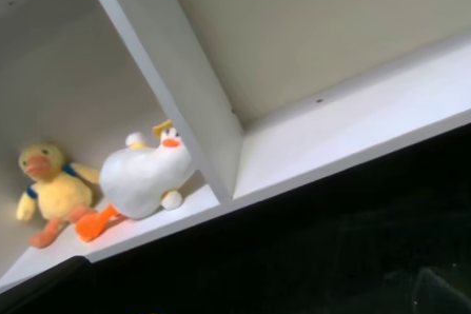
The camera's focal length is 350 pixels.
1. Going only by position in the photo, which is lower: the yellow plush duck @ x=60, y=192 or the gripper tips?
The gripper tips are lower in the photo.
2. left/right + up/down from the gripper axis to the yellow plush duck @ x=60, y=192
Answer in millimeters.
It's 262 mm to the left and 174 mm down in the gripper's frame.
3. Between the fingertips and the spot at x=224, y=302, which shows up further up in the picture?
The fingertips are further up in the picture.
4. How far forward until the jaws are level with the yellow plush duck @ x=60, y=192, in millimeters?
Looks like 294 mm.
